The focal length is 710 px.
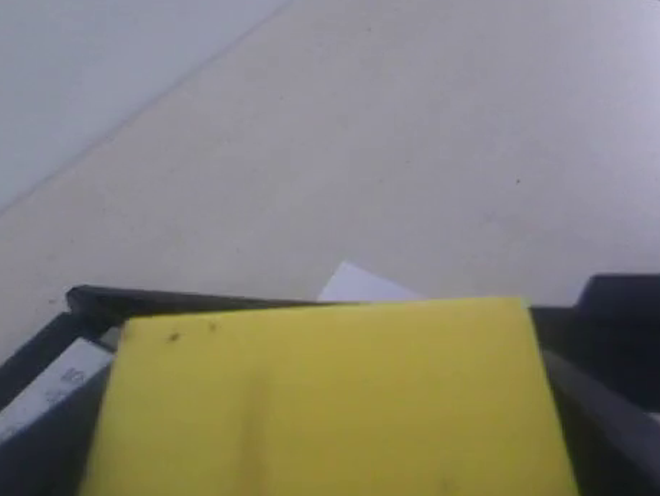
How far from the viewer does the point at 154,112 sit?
16.45 inches

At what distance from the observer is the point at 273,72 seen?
43.8 cm

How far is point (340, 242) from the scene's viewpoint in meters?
0.325

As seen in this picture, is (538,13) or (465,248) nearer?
(465,248)

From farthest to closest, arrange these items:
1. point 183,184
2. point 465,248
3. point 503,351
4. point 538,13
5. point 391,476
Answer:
point 538,13 → point 183,184 → point 465,248 → point 503,351 → point 391,476

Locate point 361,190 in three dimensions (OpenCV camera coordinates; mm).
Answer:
(16, -29, 351)

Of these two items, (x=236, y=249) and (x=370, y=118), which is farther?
(x=370, y=118)

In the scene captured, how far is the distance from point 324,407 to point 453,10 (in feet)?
1.403

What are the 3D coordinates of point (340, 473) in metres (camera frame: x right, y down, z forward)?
(0.001, 0.027, 0.087)

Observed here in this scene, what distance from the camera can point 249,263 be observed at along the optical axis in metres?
0.320

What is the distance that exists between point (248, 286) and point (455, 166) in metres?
0.124

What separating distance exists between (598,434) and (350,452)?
32 mm

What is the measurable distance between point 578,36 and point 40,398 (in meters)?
0.366

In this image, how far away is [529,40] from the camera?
0.435m

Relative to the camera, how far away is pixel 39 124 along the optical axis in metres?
0.363

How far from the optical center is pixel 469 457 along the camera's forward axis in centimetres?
8.8

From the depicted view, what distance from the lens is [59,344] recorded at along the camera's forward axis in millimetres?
246

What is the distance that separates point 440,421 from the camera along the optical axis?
9.2 cm

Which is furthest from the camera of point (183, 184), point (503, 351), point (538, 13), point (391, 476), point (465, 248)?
point (538, 13)

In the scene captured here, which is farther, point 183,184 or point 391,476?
point 183,184

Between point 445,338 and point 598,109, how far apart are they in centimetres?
31.6

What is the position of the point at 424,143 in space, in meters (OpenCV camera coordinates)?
(0.050, -0.056, 0.373)

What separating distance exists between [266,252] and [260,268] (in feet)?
0.035
